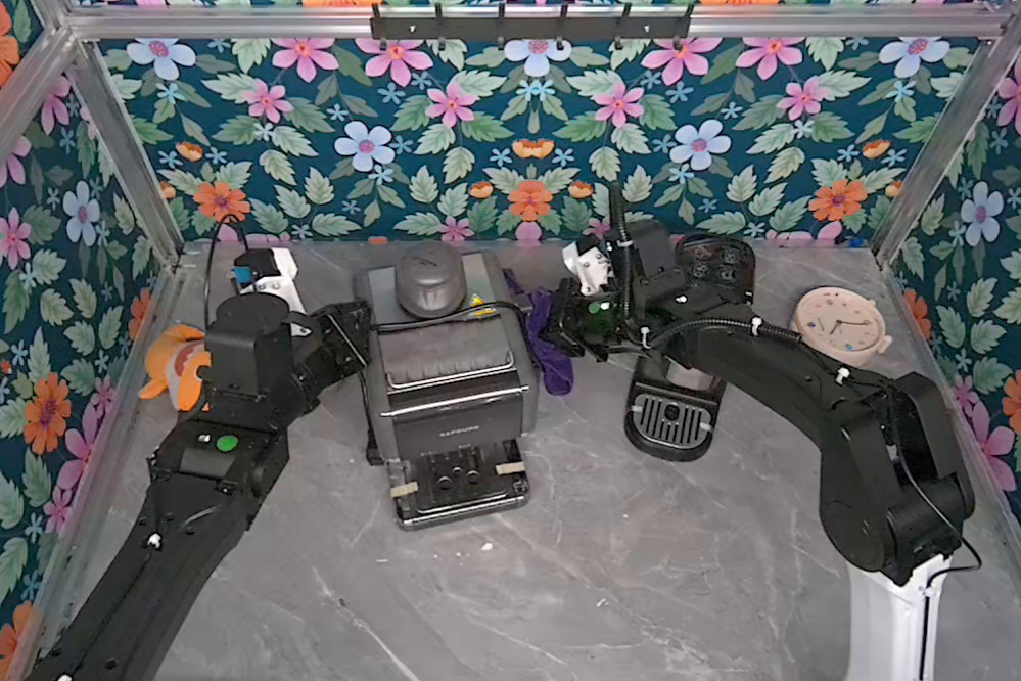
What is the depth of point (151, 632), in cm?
45.7
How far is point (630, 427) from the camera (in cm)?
100.0
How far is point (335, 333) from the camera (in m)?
0.69
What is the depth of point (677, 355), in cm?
71.6
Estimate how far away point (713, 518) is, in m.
0.94
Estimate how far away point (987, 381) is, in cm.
103.6
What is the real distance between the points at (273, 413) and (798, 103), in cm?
85.9
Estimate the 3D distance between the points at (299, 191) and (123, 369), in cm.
38.1
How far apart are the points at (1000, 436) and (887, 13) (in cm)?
58.1
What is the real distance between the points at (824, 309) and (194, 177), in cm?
97.8
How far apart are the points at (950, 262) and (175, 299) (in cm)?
118.7
